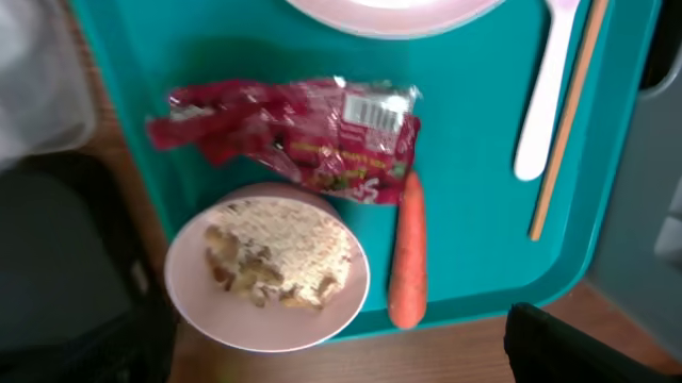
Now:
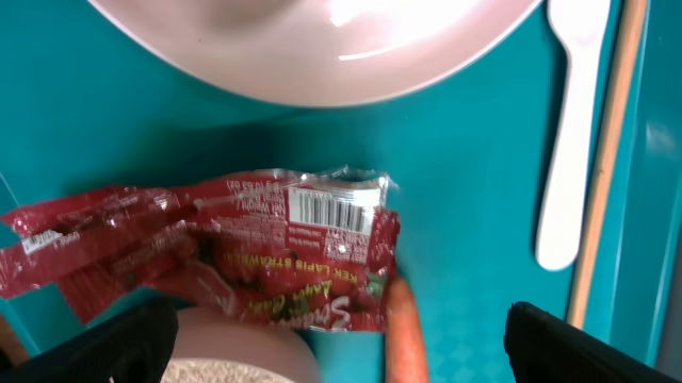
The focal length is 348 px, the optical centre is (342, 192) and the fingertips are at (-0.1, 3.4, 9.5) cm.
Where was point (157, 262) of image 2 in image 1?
[250, 140]
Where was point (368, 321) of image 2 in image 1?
[391, 196]
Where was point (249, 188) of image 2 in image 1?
[318, 91]
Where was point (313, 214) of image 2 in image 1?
[361, 115]
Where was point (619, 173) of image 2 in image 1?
[581, 112]
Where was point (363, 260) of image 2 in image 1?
[392, 152]
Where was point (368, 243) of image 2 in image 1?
[396, 139]
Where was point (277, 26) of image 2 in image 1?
out of view
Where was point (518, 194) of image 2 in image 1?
[506, 120]
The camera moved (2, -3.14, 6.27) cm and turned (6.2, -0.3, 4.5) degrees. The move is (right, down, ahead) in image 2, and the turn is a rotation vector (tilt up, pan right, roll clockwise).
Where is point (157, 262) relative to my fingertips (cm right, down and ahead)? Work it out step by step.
Match in image 1: (250, 140)
Lens distortion: small
With the camera's turn undone = (250, 140) rotated by (-6.2, 0.3, -4.5) degrees = (250, 185)
Shift in x = 250 − 157 = 93 px
Pixels from centre = 250 − 342 = -92 px
Depth = (focal length × move right − pixels from centre × move ahead) ÷ shift = (348 × 2 − (-92) × 6.27) ÷ 93 = (696 − (-576.84)) ÷ 93 = 1272.84 ÷ 93 = 13.7 cm
Right of the camera = (x − centre x) × depth ÷ focal length = (157 − 342) × 13.7 ÷ 348 = -7.3 cm
Down from the camera = (y − centre y) × depth ÷ focal length = (262 − 192) × 13.7 ÷ 348 = 2.8 cm
From the fingertips = (right, down, depth) − fingertips = (-7.3, 2.8, 13.7) − (-0.1, 3.4, 9.5) = (-7.2, -0.6, 4.2) cm
Between the fingers? no
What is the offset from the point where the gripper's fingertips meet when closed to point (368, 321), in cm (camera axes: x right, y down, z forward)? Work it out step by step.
Match in image 1: (391, 196)
Lens distortion: small
With the camera's turn undone = (391, 196) rotated by (-6.2, 0.3, -4.5) degrees = (395, 230)
Shift in y = 230 − 321 = -91 px
Pixels from centre = 230 − 192 = 38 px
Depth = (focal length × move down − pixels from centre × move ahead) ÷ shift = (348 × (-3.14) − 38 × 6.27) ÷ (-91) = (-1092.72 − 238.26) ÷ (-91) = -1330.98 ÷ (-91) = 14.6 cm
Right of the camera = (x − centre x) × depth ÷ focal length = (368 − 342) × 14.6 ÷ 348 = 1.1 cm
Down from the camera = (y − centre y) × depth ÷ focal length = (321 − 192) × 14.6 ÷ 348 = 5.4 cm
From the fingertips = (right, down, depth) − fingertips = (1.1, 5.4, 14.6) − (-0.1, 3.4, 9.5) = (1.2, 2.0, 5.1) cm
Between the fingers? no
